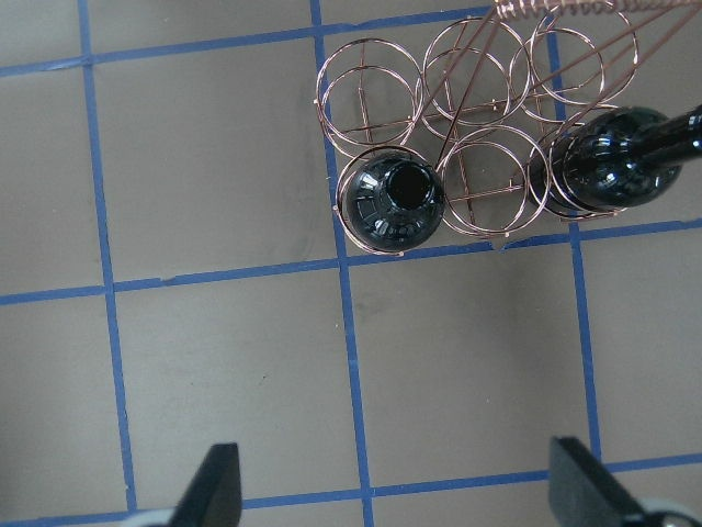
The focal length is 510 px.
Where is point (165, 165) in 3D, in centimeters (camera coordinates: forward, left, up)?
(52.5, 19.9, 9.8)

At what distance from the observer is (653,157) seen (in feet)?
1.030

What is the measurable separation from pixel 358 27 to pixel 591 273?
34.7cm

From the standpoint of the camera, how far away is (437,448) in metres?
0.521

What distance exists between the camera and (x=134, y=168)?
526mm

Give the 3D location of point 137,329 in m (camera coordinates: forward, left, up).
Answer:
(0.527, 0.229, -0.072)

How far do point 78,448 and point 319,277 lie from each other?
1.021 feet

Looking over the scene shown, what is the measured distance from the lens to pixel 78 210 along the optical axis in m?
0.527

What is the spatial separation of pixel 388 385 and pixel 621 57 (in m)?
0.411

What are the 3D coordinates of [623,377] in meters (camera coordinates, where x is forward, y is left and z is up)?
(0.516, -0.271, -0.119)

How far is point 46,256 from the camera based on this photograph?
0.528 m

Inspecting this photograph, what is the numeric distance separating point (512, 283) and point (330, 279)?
0.611ft

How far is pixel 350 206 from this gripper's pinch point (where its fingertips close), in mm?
232

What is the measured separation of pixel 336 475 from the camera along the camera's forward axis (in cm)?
52.4

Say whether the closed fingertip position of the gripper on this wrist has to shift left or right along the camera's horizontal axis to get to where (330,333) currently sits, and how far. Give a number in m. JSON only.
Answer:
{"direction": "left", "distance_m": 0.039}

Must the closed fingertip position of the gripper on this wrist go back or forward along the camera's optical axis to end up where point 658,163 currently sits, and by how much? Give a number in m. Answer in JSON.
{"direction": "forward", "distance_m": 0.152}

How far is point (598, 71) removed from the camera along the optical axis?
20.26 inches

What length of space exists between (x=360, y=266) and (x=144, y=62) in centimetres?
30.8

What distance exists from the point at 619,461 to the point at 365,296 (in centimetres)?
30.9

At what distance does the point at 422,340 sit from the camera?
0.521m

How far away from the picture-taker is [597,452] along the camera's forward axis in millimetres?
518

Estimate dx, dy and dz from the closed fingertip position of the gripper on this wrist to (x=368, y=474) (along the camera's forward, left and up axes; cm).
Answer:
(36.4, 0.0, -16.1)
